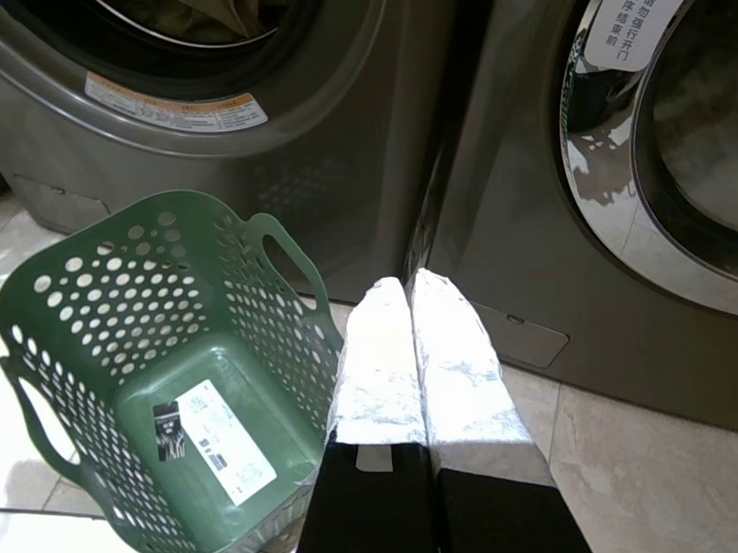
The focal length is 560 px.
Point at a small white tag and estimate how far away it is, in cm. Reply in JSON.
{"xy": [614, 42], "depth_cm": 44.9}
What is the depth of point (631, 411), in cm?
92.7
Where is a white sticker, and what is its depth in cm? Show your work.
Location: (241, 468)
Opposite edges: (188, 392), (257, 491)
Size in the image = sqrt((257 - 188)^2 + (491 - 392)^2) = 121 px
Physical size ≈ 19.1 cm
Depth = focal length * physical size / size in the image = 560 * 19.1 / 121 = 88.4 cm
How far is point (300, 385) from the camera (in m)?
0.799
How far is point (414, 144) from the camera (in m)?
0.665
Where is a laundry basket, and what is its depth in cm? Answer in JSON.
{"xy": [171, 346], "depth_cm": 88.1}
